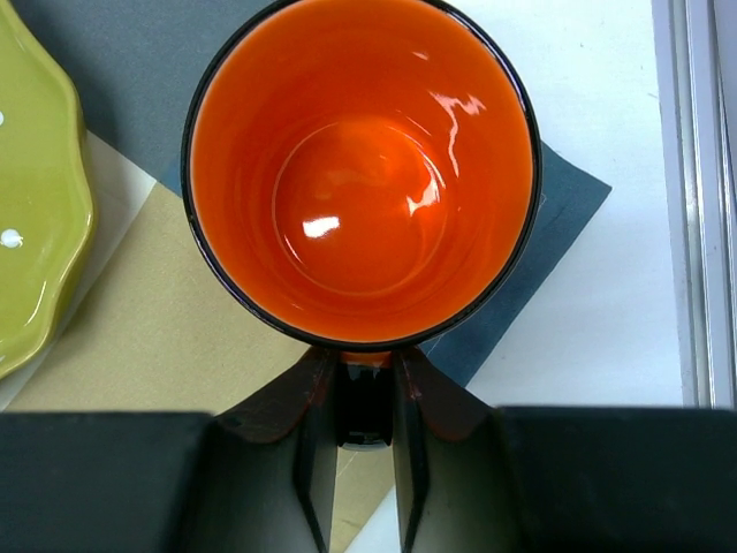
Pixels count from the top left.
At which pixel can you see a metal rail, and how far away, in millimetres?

697,196, 206 mm

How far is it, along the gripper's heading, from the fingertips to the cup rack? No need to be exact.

This photo doesn't show any cup rack.

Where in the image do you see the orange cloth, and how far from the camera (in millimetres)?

I don't see the orange cloth anywhere in the frame.

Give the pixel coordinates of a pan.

I don't see the pan anywhere in the frame.

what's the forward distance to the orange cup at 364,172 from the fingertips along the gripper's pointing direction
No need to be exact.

62 mm

